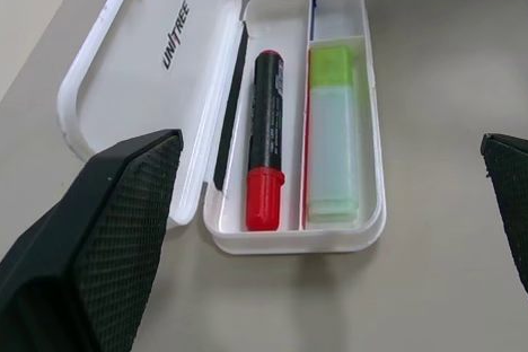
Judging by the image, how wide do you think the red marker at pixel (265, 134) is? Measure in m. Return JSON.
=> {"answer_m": 0.017}
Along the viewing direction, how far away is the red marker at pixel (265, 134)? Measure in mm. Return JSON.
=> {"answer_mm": 235}
